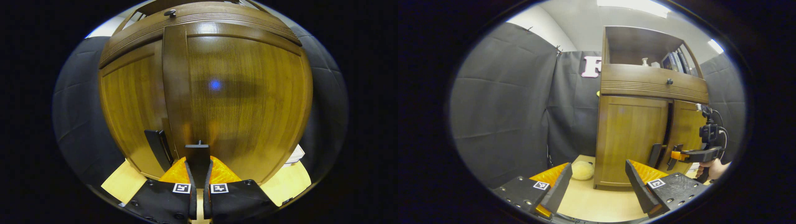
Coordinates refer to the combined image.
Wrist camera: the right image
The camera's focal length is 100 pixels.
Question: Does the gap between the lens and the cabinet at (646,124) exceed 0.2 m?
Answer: yes

